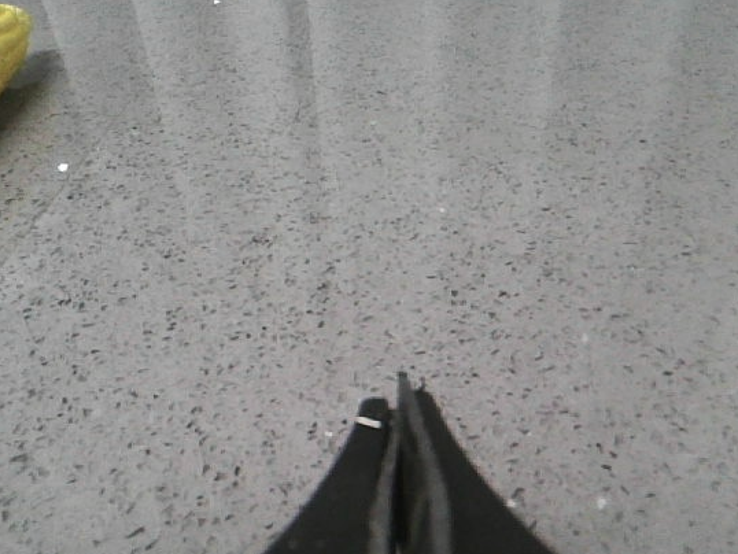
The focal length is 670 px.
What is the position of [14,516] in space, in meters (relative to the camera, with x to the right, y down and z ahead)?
(-0.079, 0.053, 0.155)

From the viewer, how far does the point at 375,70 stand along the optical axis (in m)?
0.357

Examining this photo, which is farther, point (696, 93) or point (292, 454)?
point (696, 93)

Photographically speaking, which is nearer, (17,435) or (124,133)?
(17,435)

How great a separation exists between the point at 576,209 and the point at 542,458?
4.42 inches

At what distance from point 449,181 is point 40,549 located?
0.180 m

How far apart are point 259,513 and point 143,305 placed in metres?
0.085

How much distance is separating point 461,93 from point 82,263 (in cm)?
19.3

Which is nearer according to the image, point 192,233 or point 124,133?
point 192,233

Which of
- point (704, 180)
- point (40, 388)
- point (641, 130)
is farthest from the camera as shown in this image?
point (641, 130)

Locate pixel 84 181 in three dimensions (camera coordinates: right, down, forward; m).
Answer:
(-0.113, -0.038, 0.272)

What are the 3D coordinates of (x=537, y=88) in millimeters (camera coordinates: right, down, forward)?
(83, -93, 330)

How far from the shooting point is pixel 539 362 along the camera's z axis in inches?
7.28

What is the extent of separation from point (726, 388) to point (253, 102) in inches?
9.58

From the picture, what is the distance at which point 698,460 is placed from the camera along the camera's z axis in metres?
0.158

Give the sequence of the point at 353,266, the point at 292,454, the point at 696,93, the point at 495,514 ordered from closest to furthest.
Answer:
the point at 495,514 → the point at 292,454 → the point at 353,266 → the point at 696,93

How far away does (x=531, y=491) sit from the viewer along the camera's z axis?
0.505 feet

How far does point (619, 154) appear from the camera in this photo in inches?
10.80

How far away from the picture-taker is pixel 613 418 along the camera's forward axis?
0.169 m

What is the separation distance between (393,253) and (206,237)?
6.6 cm

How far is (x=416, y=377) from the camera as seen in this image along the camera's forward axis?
7.17 inches

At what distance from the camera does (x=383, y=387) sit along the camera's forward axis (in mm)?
180

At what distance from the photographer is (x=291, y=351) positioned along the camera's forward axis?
19.2 cm
